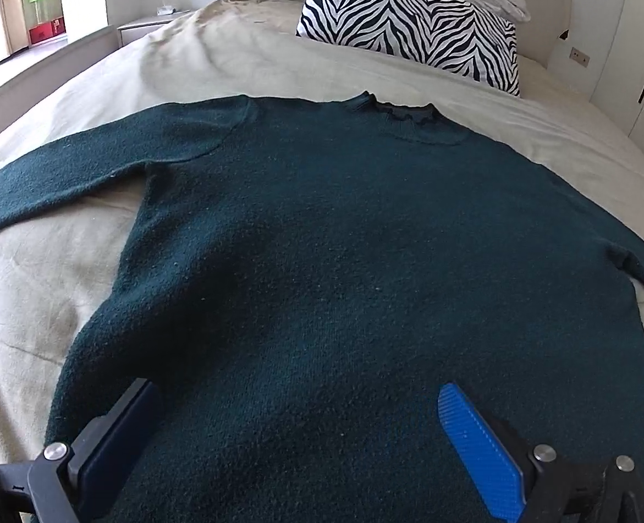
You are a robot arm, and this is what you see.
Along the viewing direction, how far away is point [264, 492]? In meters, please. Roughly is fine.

around 0.12 m

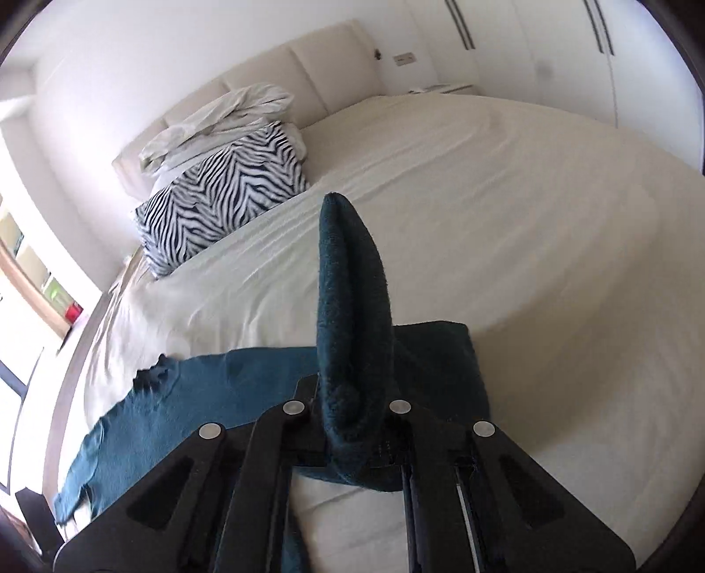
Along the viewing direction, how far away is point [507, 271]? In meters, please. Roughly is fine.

around 0.24 m

